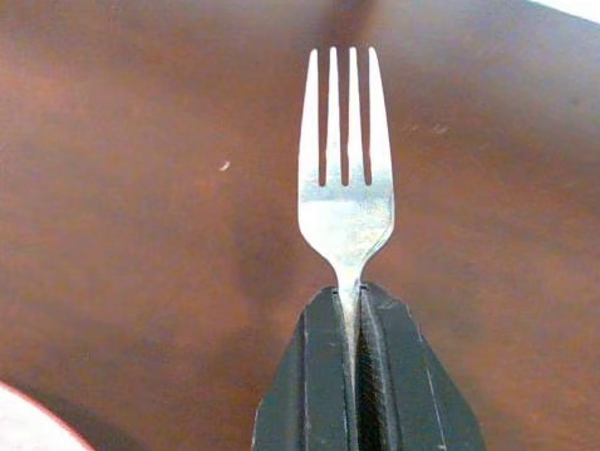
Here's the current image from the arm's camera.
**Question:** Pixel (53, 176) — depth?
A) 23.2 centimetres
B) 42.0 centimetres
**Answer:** A) 23.2 centimetres

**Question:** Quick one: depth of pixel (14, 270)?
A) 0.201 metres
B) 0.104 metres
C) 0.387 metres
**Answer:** A) 0.201 metres

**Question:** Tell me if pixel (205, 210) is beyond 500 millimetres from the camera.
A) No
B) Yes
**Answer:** A) No

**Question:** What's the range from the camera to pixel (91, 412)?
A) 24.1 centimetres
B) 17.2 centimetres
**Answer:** B) 17.2 centimetres

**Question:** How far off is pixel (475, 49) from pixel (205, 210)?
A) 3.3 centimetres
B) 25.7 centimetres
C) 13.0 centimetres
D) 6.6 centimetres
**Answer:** B) 25.7 centimetres

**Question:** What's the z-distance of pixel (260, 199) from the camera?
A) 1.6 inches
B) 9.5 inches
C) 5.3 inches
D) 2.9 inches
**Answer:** B) 9.5 inches

